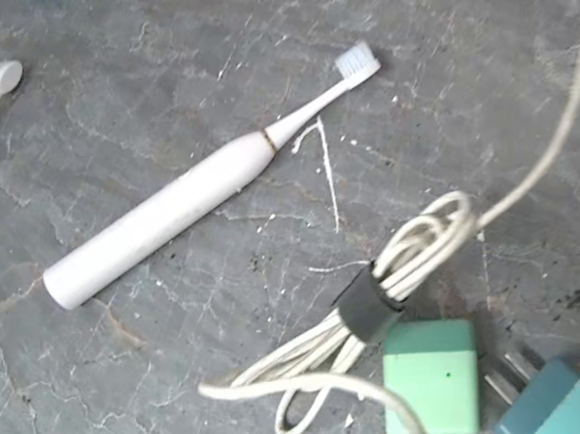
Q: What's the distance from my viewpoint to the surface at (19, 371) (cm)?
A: 35.4 cm.
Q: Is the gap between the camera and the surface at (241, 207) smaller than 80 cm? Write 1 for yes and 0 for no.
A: 1
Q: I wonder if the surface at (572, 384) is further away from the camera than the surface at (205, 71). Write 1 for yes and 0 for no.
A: 0
